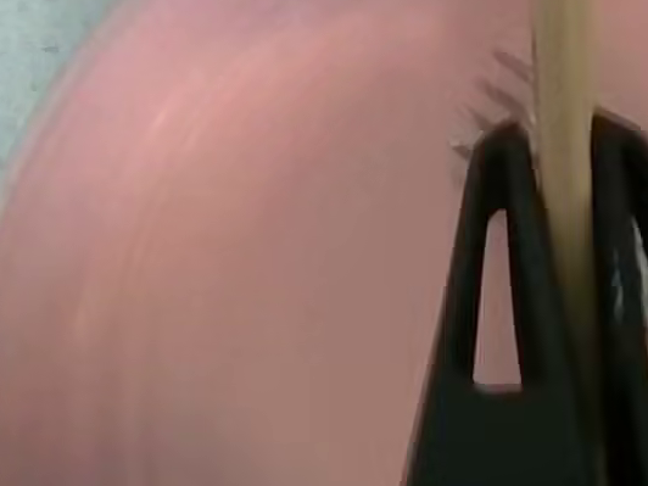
Input: camera to pixel (x=307, y=323) distance pls
(in inches) Tell me briefly.
Output: Approximately 6 inches.
Input: What is the distance between the camera and pixel (x=429, y=104), in inches? Tell me briefly.
Output: Maybe 6 inches.
Input: Work out how far pixel (x=233, y=32) is from pixel (x=307, y=323). (in inches) Tell me briefly.
Output: About 2 inches.
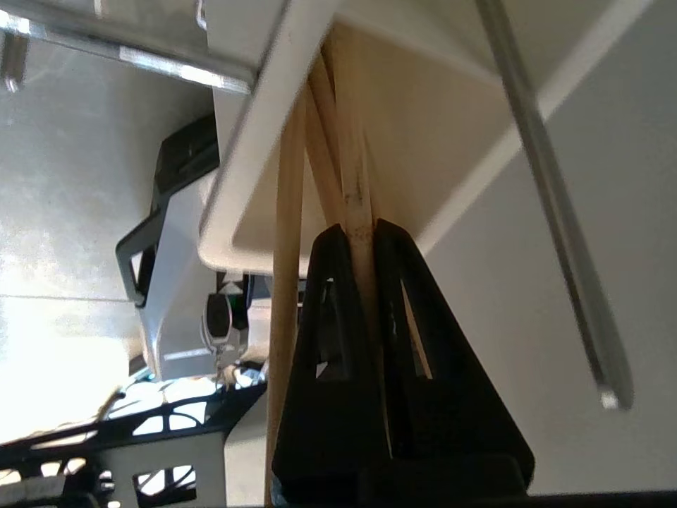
Input: camera to pixel (x=32, y=137) distance pls
(in inches) Tell me briefly.
Output: Approximately 28 inches.
Input: What is the distance between the camera and pixel (x=102, y=435), in inches? Tell me briefly.
Output: Maybe 15 inches.
Input: Work out how far pixel (x=10, y=123) is from pixel (x=193, y=425). (in inches) Tell me briefly.
Output: About 23 inches.
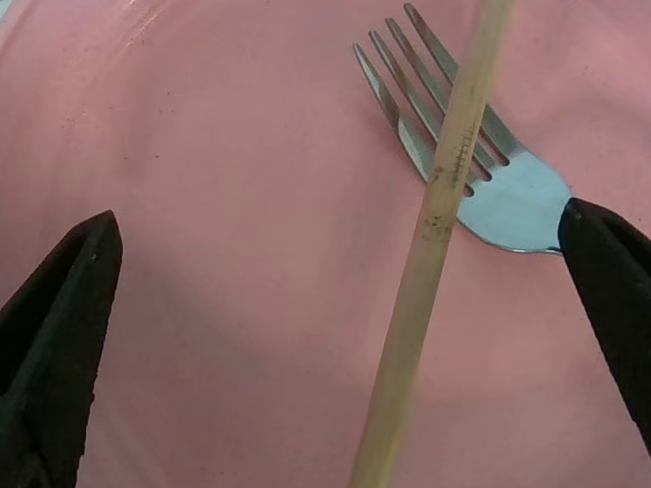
Input: camera to pixel (x=101, y=103) distance pls
(in inches) Tell me briefly.
Output: Approximately 5 inches.
Input: What is the distance between the camera and pixel (x=72, y=127), in inches? Tell me briefly.
Output: Maybe 5 inches.
Input: Work out how far pixel (x=110, y=247) is from pixel (x=152, y=61). (in inches) Tell me briefly.
Output: About 2 inches.
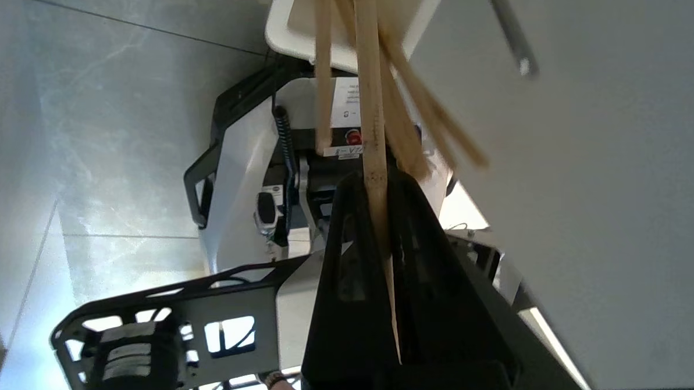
Input: camera to pixel (x=147, y=165) distance pls
(in inches) Tell me briefly.
Output: Approximately 36 inches.
Input: What is the distance between the camera and pixel (x=630, y=99), in inches? Tell me briefly.
Output: Maybe 5 inches.
Input: Work out how far pixel (x=534, y=175) is from pixel (x=221, y=18). (in inches) Tell me briefly.
Output: About 28 inches.
